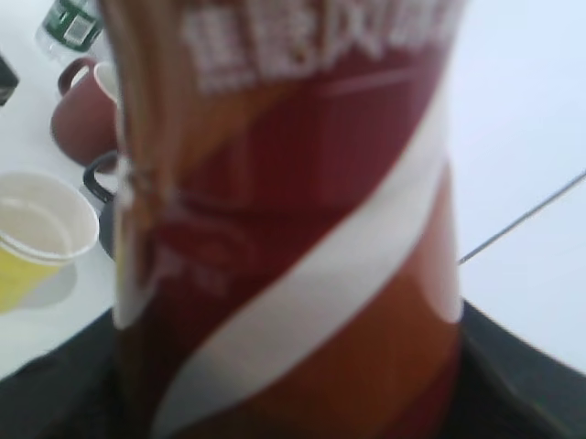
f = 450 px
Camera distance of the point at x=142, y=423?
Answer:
Roughly 7.8 cm.
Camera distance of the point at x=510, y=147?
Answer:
Roughly 57.6 cm.
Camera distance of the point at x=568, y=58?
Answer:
Roughly 55.2 cm.
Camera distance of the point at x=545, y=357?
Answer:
Roughly 7.6 cm.
